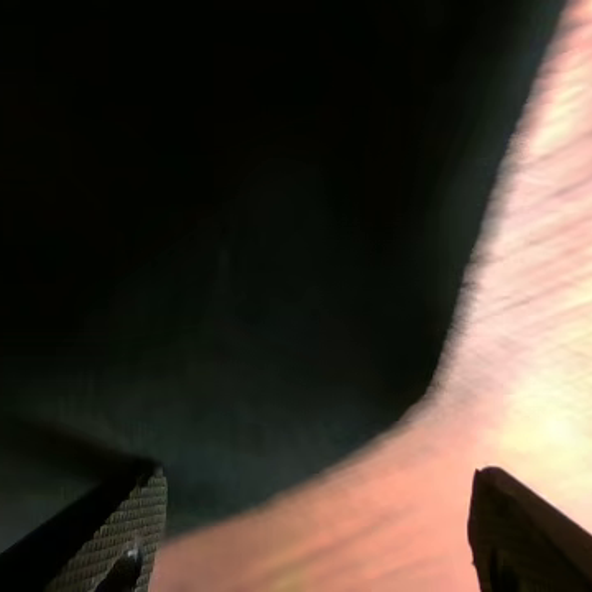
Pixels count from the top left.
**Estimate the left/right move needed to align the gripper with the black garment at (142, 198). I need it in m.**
0.021 meters to the left or so.

